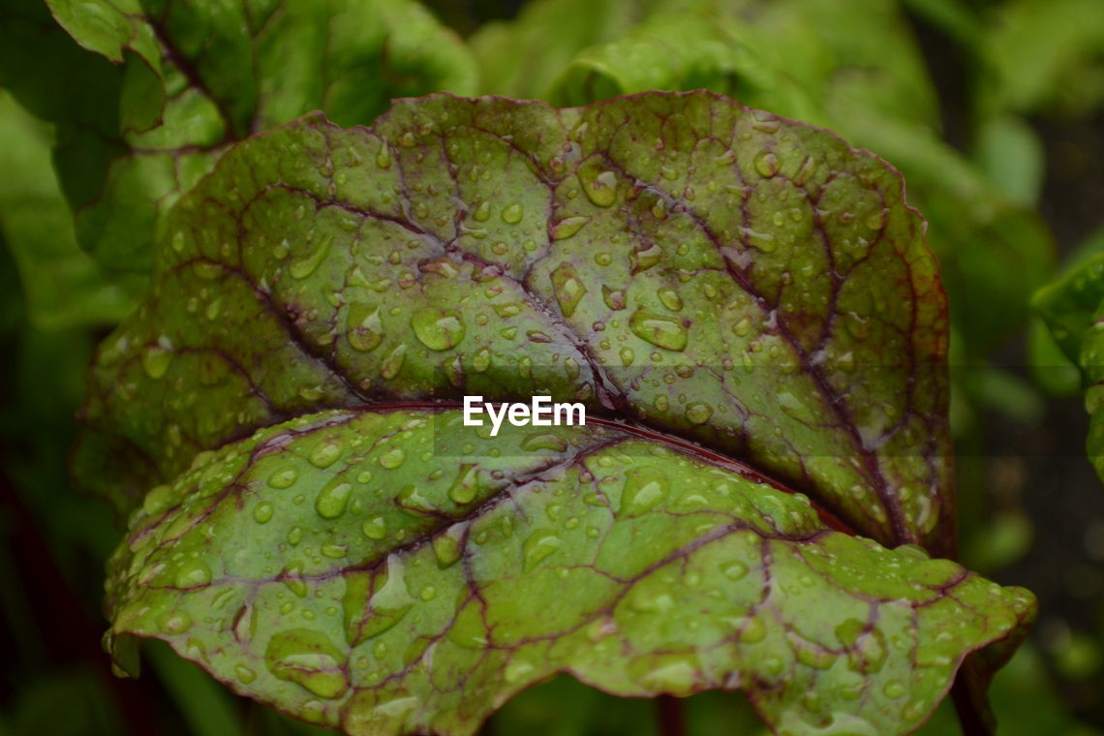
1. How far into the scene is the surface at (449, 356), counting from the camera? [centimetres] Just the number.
15.5
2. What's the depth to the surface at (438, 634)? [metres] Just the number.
0.141
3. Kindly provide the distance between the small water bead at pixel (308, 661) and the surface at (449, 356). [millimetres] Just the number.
35
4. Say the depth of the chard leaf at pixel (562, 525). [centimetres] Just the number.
14.6
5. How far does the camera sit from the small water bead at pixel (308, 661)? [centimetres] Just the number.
14.1
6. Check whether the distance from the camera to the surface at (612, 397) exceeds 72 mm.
yes
